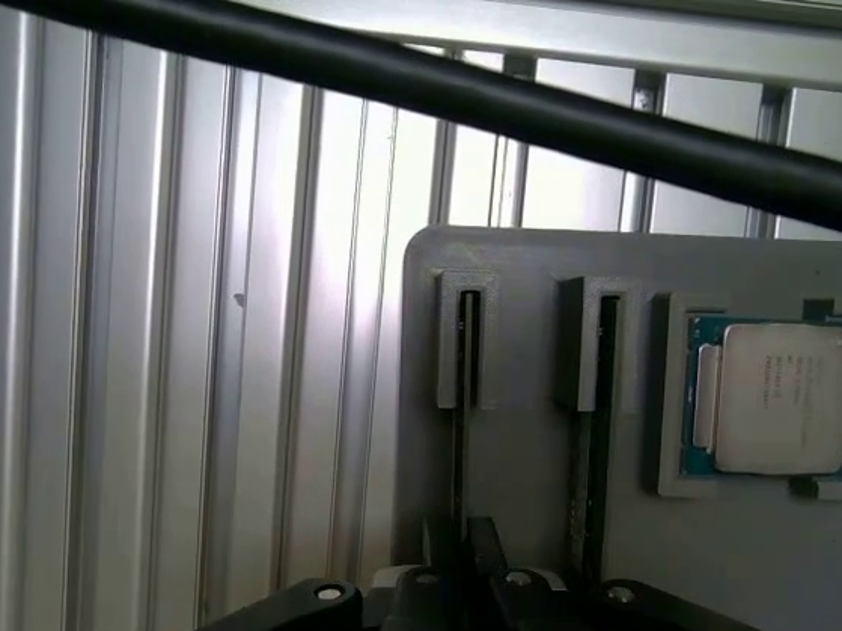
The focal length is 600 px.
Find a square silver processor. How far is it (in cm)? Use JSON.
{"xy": [780, 414], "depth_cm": 16.4}
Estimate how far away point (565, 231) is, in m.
0.174
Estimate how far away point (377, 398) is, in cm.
18.0
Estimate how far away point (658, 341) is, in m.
0.173
